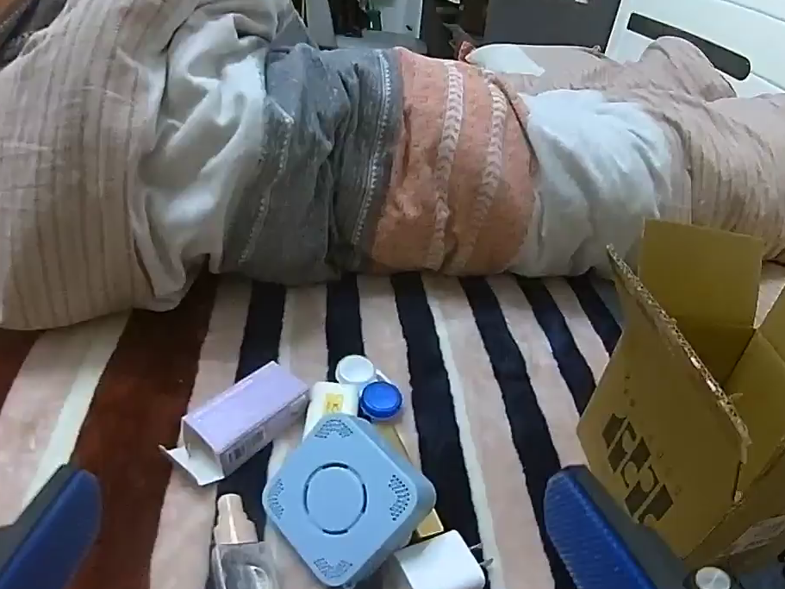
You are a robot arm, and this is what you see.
### Give a pixel on an open cardboard box, and its distance along the optical axis in centimetres.
column 731, row 421, 17.2 cm

### Point to a rolled duvet, then give the depth in centimetres.
column 239, row 136, 35.6 cm

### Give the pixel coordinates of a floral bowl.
not in view

### Find a striped blanket. Give the pixel, then the depth in centimetres.
column 119, row 473, 32.9 cm

